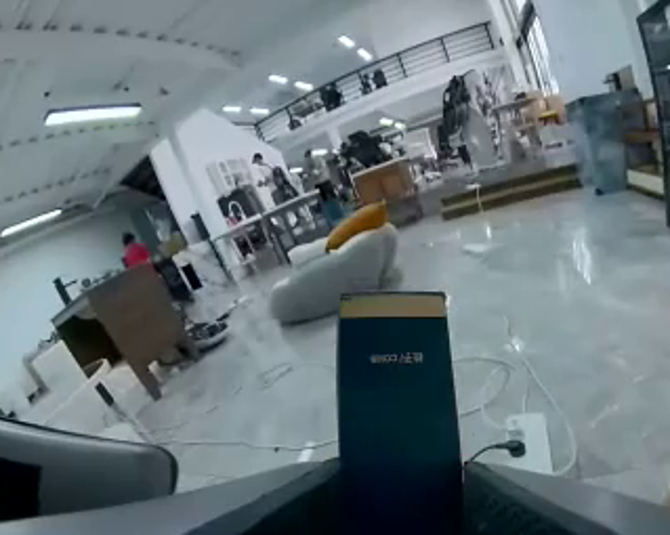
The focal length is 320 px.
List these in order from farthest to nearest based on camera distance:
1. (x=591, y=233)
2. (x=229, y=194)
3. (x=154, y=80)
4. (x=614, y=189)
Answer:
(x=229, y=194) > (x=154, y=80) > (x=614, y=189) > (x=591, y=233)

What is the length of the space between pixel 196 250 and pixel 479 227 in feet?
13.08

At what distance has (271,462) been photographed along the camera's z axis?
2.740 feet

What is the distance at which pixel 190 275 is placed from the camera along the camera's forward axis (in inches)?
191.10

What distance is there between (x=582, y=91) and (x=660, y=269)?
3.20 m

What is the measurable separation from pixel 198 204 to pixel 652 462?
574.8 centimetres

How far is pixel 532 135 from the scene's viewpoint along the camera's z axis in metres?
3.79

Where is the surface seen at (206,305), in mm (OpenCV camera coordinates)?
(-1606, 441, 3933)

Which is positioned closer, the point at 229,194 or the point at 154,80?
the point at 154,80

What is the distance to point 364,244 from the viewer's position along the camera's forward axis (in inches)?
65.26

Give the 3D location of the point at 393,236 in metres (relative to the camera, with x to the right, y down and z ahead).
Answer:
(0.338, -0.189, 1.834)

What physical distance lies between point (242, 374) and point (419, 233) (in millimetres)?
2049

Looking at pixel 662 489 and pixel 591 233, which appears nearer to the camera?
pixel 662 489

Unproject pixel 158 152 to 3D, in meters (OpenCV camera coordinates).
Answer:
(-2.912, -1.901, 5.004)

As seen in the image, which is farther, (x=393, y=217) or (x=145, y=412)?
(x=393, y=217)

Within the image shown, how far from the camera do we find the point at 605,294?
2.769 ft

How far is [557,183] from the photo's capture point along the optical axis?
8.184 feet

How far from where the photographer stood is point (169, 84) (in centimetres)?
363.2

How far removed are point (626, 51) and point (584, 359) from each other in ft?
8.74

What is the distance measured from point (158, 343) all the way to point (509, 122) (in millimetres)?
4655

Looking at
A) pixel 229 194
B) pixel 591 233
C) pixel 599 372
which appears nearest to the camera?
pixel 599 372

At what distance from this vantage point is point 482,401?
2.303 feet

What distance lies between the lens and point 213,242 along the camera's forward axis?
15.656 feet
